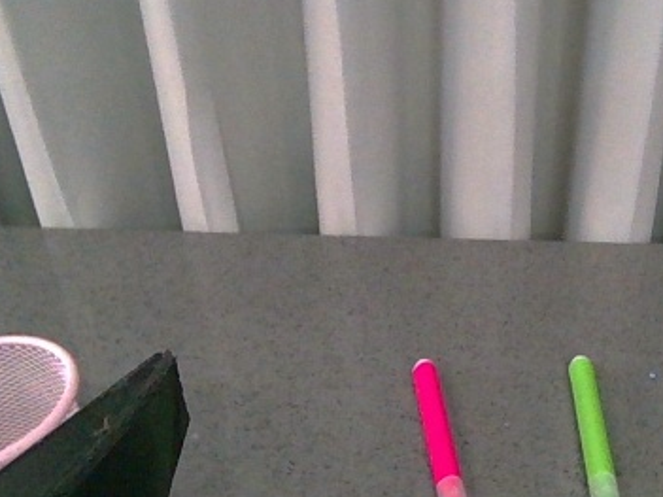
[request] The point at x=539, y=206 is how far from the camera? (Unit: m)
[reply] 0.657 metres
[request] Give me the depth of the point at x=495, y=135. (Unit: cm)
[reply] 59.3 centimetres
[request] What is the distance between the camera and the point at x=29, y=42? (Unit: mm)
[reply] 603 millimetres
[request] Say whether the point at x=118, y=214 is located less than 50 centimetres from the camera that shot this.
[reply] no
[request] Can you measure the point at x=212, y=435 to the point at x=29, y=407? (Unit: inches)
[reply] 4.5 inches
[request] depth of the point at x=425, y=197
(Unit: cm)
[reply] 68.7 centimetres
